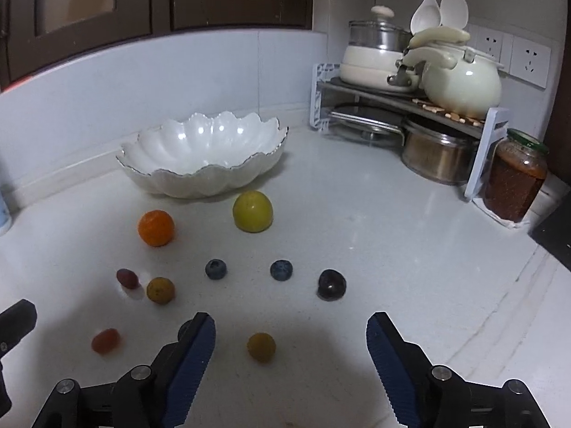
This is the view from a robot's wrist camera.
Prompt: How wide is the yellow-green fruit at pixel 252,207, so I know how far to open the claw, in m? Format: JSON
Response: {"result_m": 0.047}

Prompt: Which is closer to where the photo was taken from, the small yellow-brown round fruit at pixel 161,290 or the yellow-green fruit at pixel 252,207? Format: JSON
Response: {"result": "small yellow-brown round fruit"}

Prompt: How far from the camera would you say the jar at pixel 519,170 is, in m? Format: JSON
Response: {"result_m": 0.324}

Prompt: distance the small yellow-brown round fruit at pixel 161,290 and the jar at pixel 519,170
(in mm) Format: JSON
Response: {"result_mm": 509}

